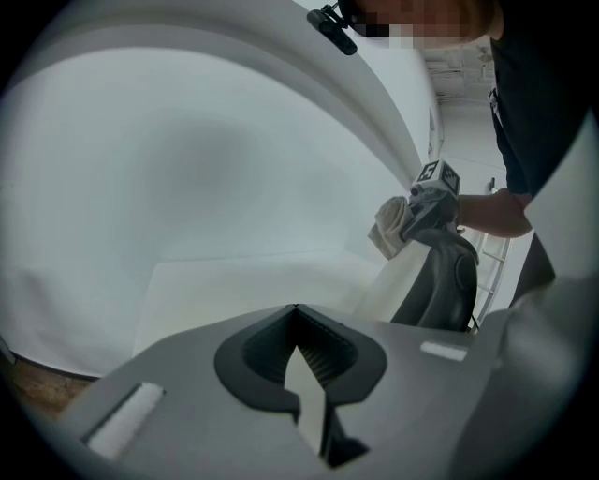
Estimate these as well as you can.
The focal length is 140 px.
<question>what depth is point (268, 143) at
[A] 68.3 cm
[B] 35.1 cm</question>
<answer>[B] 35.1 cm</answer>
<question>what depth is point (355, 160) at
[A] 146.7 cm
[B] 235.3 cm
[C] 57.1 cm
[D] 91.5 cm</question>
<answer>[C] 57.1 cm</answer>
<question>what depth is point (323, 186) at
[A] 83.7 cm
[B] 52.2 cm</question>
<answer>[B] 52.2 cm</answer>
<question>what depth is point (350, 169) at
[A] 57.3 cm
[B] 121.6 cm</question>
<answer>[A] 57.3 cm</answer>
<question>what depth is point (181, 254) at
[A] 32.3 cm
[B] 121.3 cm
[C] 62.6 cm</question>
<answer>[A] 32.3 cm</answer>
